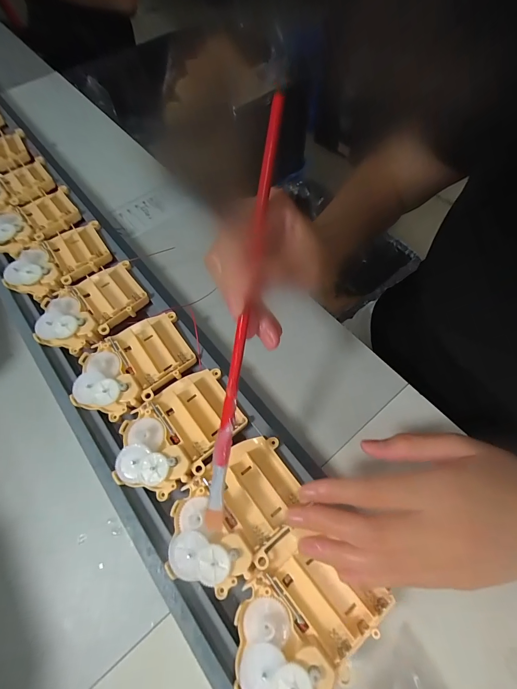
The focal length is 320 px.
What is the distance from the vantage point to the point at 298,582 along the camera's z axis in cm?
21.2

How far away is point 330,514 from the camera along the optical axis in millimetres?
185

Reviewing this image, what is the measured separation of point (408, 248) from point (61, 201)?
2.277 feet

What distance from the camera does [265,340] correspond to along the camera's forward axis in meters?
0.20

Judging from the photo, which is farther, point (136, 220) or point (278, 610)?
point (136, 220)

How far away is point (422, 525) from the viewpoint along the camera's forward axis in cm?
17.0

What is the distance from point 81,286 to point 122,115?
0.81 meters

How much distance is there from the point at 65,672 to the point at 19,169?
1.678 ft

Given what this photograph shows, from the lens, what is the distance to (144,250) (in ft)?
1.29

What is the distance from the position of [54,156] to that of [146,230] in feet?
0.76

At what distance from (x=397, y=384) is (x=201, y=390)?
0.18 meters

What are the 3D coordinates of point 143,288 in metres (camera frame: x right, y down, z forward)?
(-0.113, -0.055, 0.316)

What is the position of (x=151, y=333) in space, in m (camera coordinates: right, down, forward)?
(-0.098, -0.010, 0.296)

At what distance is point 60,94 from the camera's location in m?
0.56

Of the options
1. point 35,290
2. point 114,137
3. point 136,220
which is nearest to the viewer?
point 35,290

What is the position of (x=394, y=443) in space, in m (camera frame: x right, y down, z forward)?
(0.090, 0.065, 0.211)

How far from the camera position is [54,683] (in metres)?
0.22

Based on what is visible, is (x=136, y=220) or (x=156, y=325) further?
(x=136, y=220)

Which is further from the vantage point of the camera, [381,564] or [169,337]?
[169,337]

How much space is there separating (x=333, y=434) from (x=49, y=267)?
318 mm

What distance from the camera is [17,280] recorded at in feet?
1.03

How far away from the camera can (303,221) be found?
7.76 inches

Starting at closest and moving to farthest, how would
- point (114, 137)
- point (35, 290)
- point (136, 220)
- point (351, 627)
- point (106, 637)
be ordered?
point (351, 627) < point (106, 637) < point (35, 290) < point (136, 220) < point (114, 137)
